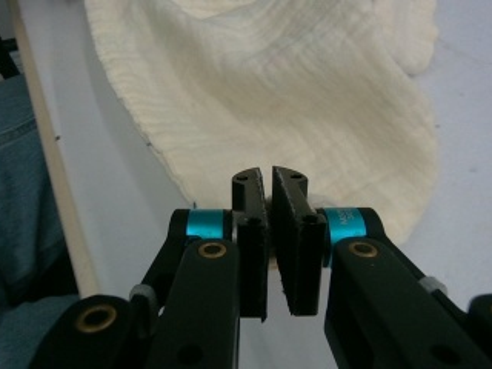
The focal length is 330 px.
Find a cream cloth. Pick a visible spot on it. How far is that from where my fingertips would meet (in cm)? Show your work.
Where the fingertips would meet: at (257, 209), depth ≈ 11.2 cm
Cream cloth: at (262, 83), depth ≈ 18.1 cm
Ahead = object depth - fingertip depth = 18.1 - 11.2 = 6.9 cm
Right of the fingertips ≈ 0.8 cm
Down from the fingertips ≈ -6.3 cm
Total distance = √(ahead² + right² + down²) = √(6.9² + 0.8² + (-6.3)²) = 9.4 cm
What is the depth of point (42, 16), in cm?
25.0
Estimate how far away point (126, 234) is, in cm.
15.3
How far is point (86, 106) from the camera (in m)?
0.20
